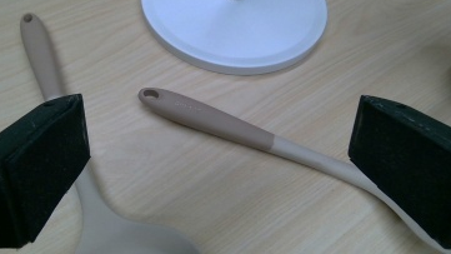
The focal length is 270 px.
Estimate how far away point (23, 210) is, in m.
0.062
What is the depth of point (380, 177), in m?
0.083
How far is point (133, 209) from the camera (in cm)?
19.8
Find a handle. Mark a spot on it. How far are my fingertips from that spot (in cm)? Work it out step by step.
Where the fingertips would meet: pixel (223, 108), depth ≈ 11.2 cm
Handle: pixel (35, 35), depth ≈ 25.9 cm
Forward = object depth - fingertip depth = 25.9 - 11.2 = 14.7 cm
Right of the fingertips ≈ -16.7 cm
Down from the fingertips ≈ -6.8 cm
Straight-line distance = sqrt(forward^2 + right^2 + down^2) = sqrt(14.7^2 + (-16.7)^2 + (-6.8)^2) = 23.3 cm
